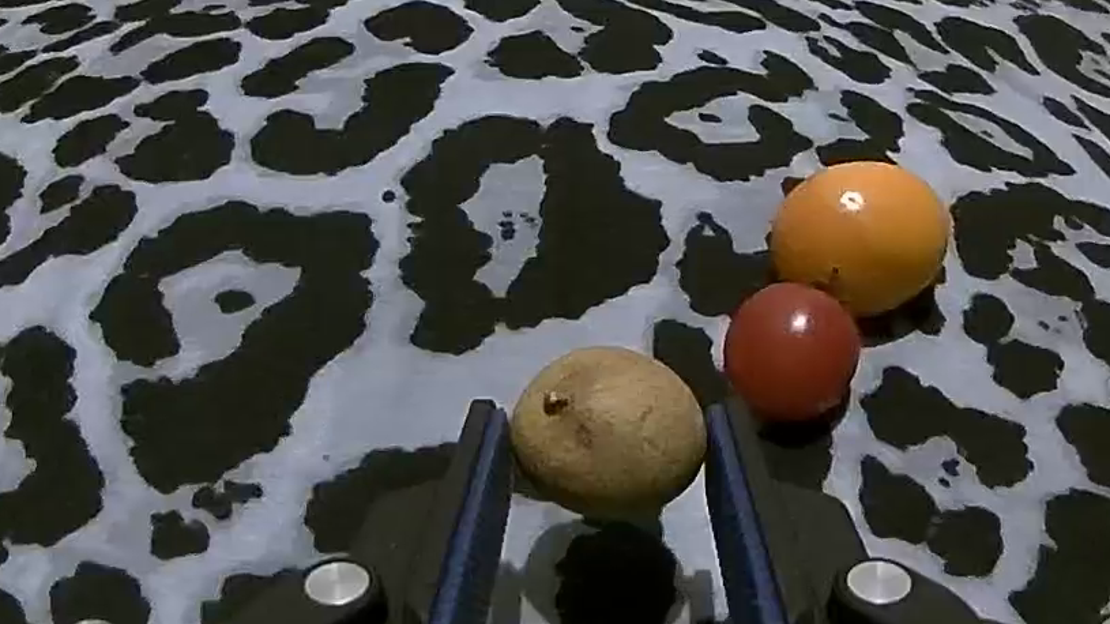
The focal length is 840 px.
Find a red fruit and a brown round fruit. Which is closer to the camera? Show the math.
Red fruit: at (790, 350), depth ≈ 16.7 cm
Brown round fruit: at (610, 432), depth ≈ 11.3 cm
Comparison: 11.3 < 16.7
Answer: brown round fruit
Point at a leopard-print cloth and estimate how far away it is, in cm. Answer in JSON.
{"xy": [72, 266], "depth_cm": 18.2}
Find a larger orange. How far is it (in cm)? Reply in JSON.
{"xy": [858, 235], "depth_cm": 18.4}
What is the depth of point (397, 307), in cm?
18.9
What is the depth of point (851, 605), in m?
0.075
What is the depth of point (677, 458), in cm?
11.4
